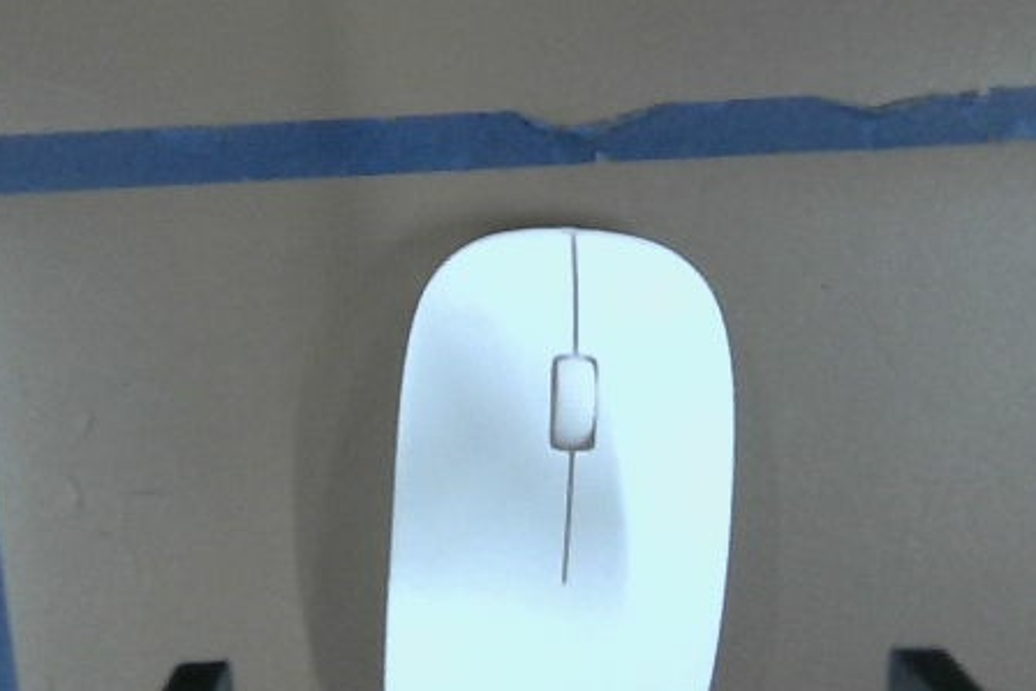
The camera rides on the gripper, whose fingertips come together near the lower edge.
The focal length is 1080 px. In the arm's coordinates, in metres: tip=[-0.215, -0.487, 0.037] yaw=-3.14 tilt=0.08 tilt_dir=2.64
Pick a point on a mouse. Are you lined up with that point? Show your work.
Mouse: pixel (563, 581)
Going straight down, the gripper lands at: (524, 575)
Gap right in the image ≈ 0.007 m
Gap up in the image ≈ -0.001 m
Image right, in the arm's axes = (cos(yaw), sin(yaw)) = (cos(-3.14), sin(-3.14)) = (-1.000, -0.002)
Image up, in the arm's axes = (-sin(yaw), cos(yaw)) = (0.002, -1.000)
Move = gap right × image right + gap up × image up = 0.007 × (-1.000, -0.002) + (-0.001) × (0.002, -1.000) = (-0.007, 0.001) m
Target = tip + move = (-0.215, -0.487) + (-0.007, 0.001) = (-0.222, -0.486) m
Length of the move = √((-0.007)² + 0.001²) = 0.007 m
Lined up (within 0.02 m)? 0.007 < 0.02, so yes
